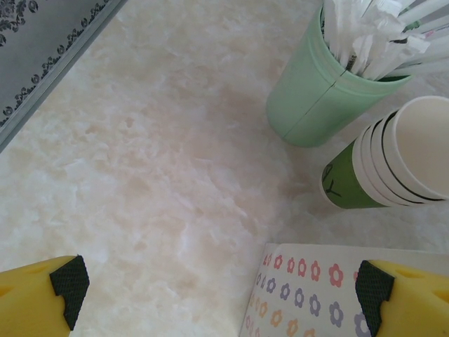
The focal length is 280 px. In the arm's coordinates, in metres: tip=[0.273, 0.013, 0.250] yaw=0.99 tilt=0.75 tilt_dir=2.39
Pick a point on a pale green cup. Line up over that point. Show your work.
Pale green cup: pixel (317, 97)
Spot straight below the gripper: (189, 257)
Offset right in the image ≈ 0.115 m
Offset up in the image ≈ 0.153 m
Image right, in the arm's axes = (cos(yaw), sin(yaw)) = (cos(0.99), sin(0.99)) = (0.549, 0.836)
Image up, in the arm's axes = (-sin(yaw), cos(yaw)) = (-0.836, 0.549)
Move = offset right · image right + offset up · image up = 0.115 · (0.549, 0.836) + 0.153 · (-0.836, 0.549) = (-0.065, 0.180) m
New position = tip + move = (0.273, 0.013) + (-0.065, 0.180) = (0.208, 0.193) m
Length of the move = √((-0.065)² + 0.180²) = 0.191 m
Lined up before moving (within 0.02 m)? 0.191 ≥ 0.02, so no
